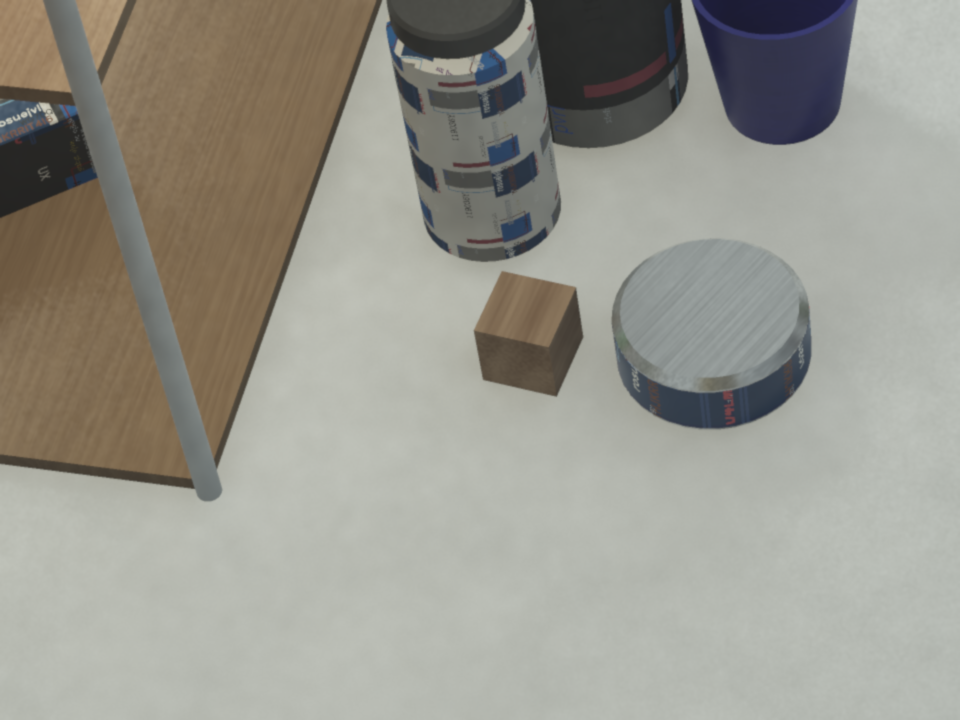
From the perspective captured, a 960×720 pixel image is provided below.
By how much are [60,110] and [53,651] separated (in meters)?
0.267

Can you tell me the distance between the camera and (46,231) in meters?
1.520

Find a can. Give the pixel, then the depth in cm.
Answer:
[712,333], 140.1 cm

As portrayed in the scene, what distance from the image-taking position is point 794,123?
1.496 m

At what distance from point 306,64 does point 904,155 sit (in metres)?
0.289

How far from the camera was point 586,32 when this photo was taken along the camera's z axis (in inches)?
57.31

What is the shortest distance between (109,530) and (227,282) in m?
0.137

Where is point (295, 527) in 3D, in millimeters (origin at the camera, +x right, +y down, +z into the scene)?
(-79, 72, 1407)

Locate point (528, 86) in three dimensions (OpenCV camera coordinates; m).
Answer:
(0.021, -0.117, 1.412)

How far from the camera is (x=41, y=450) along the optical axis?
4.723ft

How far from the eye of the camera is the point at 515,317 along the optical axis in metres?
1.420

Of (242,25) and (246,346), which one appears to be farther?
(242,25)

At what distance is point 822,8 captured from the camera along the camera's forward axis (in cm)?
150.8

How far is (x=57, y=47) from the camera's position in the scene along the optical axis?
120.8cm

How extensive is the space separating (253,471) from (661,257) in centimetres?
20.0

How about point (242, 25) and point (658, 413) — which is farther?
point (242, 25)

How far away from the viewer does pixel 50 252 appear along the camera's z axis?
4.960 ft
